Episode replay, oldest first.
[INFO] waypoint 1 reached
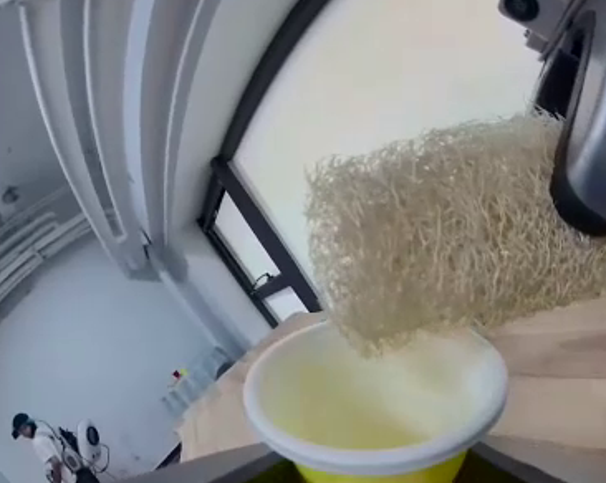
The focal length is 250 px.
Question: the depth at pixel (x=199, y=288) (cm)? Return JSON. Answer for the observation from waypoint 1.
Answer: {"estimate_cm": 258.2}

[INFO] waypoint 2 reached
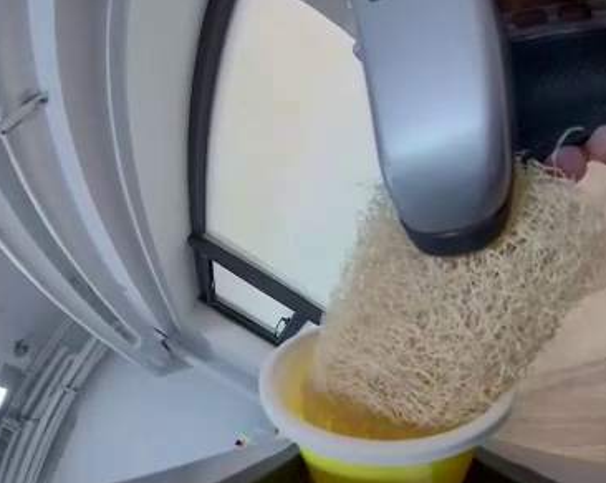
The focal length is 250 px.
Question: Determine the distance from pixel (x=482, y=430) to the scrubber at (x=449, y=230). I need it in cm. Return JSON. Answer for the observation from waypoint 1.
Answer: {"estimate_cm": 5.4}

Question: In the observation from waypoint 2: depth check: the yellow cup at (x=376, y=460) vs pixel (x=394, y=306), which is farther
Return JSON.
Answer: {"estimate": "pixel (x=394, y=306)"}

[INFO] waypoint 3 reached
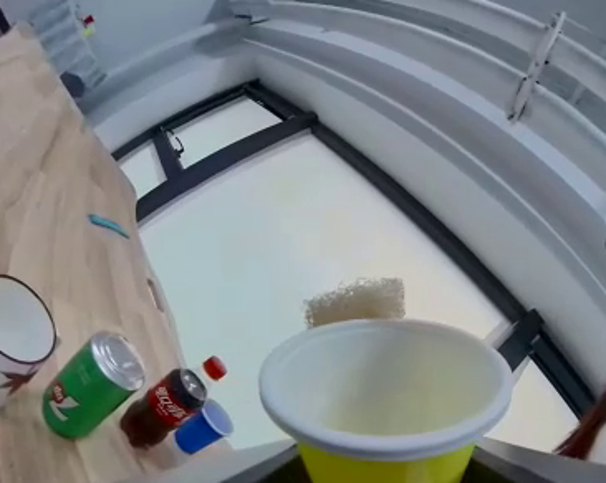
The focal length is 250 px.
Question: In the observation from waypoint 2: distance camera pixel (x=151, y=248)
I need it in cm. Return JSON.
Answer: {"estimate_cm": 142.6}

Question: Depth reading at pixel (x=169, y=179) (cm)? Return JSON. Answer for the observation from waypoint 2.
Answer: {"estimate_cm": 122.7}

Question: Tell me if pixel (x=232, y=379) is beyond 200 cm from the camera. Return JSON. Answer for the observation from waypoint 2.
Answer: {"estimate": true}

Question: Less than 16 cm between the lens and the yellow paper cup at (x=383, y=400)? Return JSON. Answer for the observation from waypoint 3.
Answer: {"estimate": true}

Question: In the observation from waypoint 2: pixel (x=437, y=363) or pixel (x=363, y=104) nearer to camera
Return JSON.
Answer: {"estimate": "pixel (x=437, y=363)"}

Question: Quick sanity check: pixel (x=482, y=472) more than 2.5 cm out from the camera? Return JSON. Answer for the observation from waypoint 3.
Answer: {"estimate": true}

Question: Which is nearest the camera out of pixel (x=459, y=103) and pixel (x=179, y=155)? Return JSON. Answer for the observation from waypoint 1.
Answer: {"estimate": "pixel (x=459, y=103)"}

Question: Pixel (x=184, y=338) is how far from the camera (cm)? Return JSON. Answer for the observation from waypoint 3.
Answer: {"estimate_cm": 101.6}

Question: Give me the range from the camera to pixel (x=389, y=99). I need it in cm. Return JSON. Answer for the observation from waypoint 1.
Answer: {"estimate_cm": 82.5}

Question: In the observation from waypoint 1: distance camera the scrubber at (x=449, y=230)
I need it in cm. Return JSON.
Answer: {"estimate_cm": 4.9}

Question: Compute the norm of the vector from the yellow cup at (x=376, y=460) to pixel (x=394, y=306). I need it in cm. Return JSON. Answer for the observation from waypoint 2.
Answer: {"estimate_cm": 4.3}

